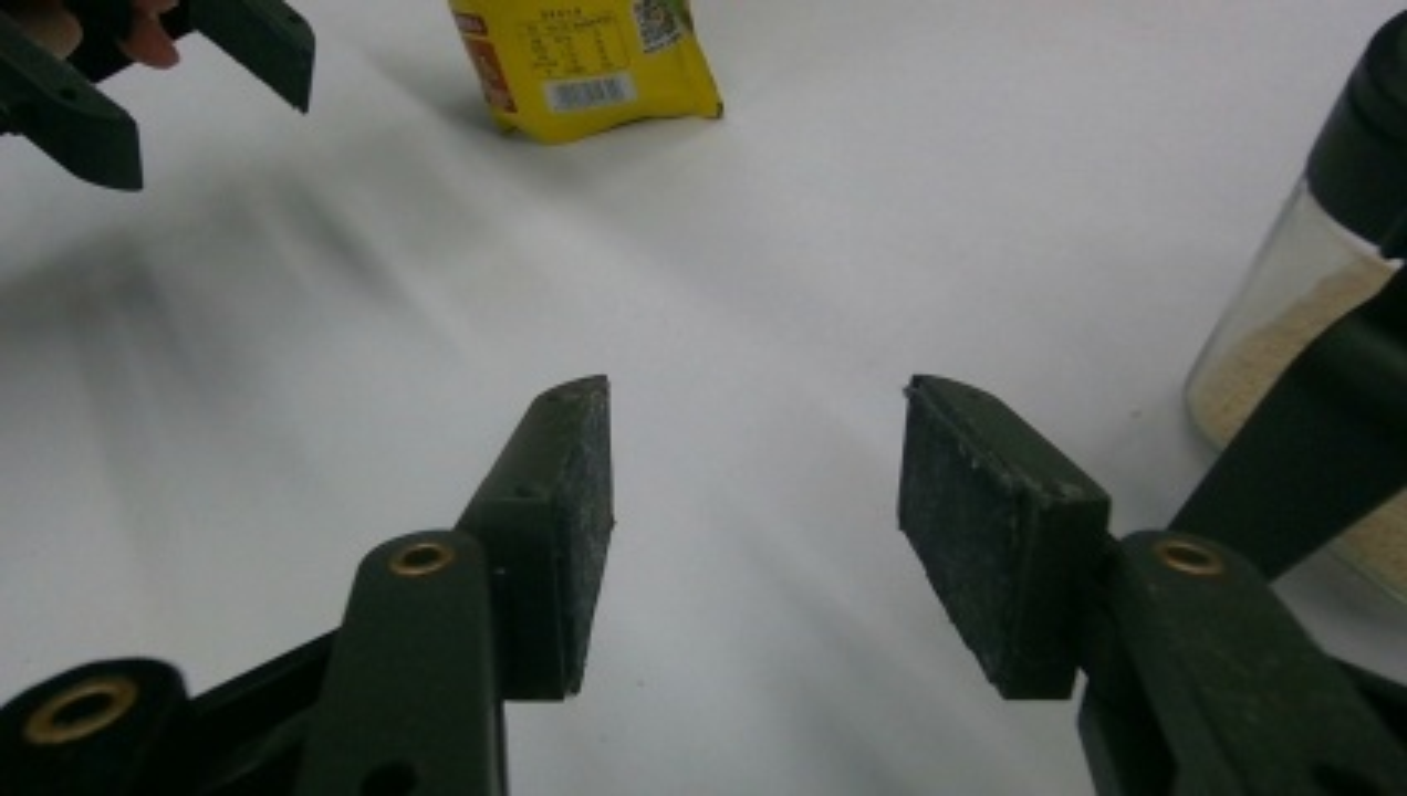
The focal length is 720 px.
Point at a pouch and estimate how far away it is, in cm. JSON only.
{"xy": [582, 58], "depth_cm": 24.7}
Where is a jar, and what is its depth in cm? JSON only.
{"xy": [1302, 316], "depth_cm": 11.6}
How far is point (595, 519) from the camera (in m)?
0.093
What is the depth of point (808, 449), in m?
0.180
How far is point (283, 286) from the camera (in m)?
0.268
